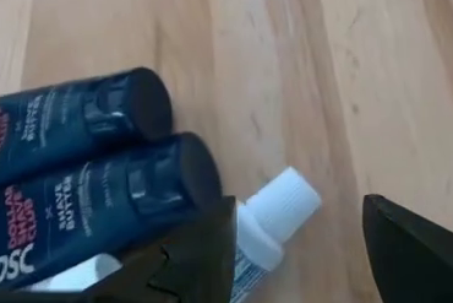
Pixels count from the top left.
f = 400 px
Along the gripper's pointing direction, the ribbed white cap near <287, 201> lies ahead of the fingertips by 0.9 cm.
